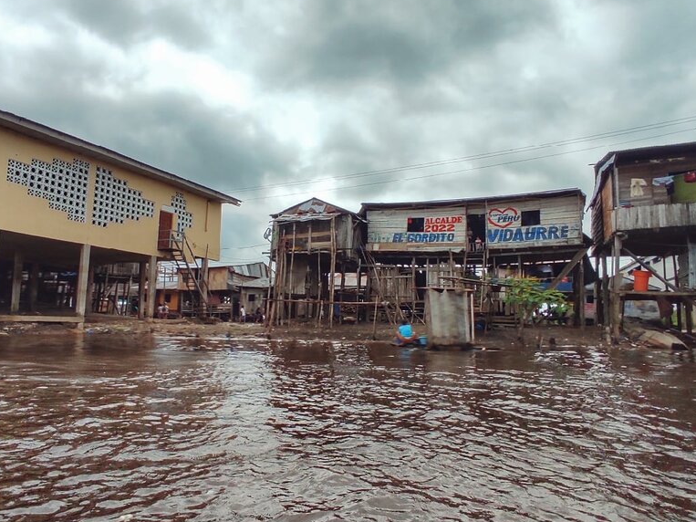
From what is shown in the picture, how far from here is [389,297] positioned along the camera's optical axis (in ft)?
93.8

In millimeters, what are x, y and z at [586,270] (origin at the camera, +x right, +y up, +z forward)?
(15759, -678, 34783)

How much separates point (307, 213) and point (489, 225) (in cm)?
992

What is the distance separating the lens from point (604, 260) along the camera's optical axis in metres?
24.7

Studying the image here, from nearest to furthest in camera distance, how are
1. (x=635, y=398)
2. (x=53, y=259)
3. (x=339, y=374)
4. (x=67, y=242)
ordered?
(x=635, y=398), (x=339, y=374), (x=67, y=242), (x=53, y=259)

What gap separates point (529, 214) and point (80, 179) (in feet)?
70.6

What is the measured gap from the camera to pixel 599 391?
8208 mm

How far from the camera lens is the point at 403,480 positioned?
3.76 metres

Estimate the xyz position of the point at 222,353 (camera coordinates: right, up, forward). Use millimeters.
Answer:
(-3364, -2457, 12884)

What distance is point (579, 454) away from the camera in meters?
4.60

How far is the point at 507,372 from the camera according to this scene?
10403 millimetres

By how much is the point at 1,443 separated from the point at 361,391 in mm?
4874

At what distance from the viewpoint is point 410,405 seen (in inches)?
260

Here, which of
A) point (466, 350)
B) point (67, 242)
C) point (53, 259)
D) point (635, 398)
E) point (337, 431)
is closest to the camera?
point (337, 431)

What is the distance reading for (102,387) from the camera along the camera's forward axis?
22.2ft

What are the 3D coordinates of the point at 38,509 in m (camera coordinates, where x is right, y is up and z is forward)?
(-1.87, -1.50, 2.84)

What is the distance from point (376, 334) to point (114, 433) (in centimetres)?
1775

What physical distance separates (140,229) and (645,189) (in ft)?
71.2

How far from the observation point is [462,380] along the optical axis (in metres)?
9.06

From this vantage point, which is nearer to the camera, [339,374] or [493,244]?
[339,374]

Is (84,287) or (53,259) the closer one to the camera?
(84,287)

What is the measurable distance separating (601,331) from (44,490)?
2368cm

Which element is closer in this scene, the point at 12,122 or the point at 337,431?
the point at 337,431
